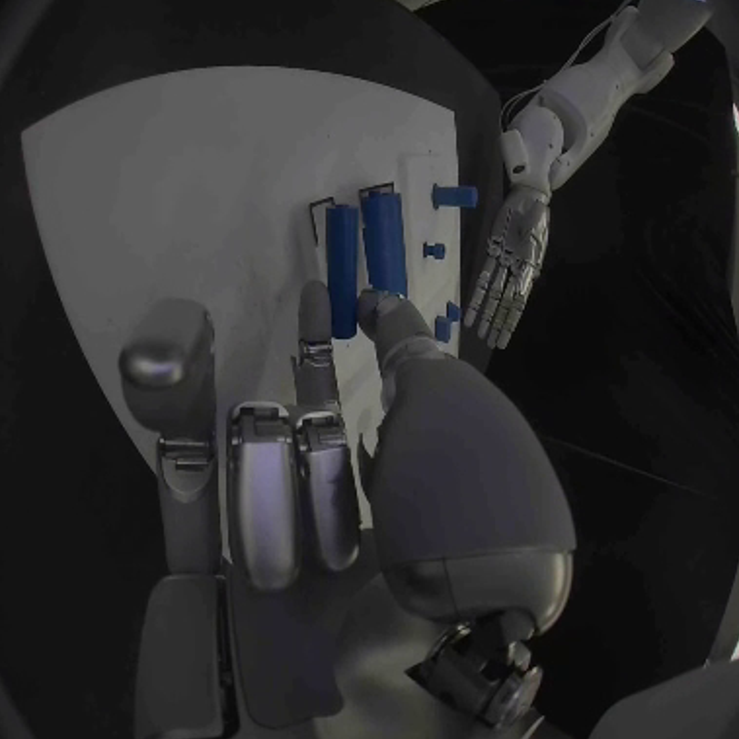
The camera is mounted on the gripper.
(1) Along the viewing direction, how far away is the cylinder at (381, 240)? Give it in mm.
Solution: Roughly 156 mm
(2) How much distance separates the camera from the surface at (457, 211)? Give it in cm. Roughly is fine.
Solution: Roughly 32 cm
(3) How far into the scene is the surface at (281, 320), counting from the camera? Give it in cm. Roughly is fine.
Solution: Roughly 14 cm
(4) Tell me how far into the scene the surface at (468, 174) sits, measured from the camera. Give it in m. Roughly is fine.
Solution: Roughly 0.34 m
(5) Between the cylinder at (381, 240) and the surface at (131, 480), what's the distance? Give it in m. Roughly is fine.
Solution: Roughly 0.17 m
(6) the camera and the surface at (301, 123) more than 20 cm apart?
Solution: No
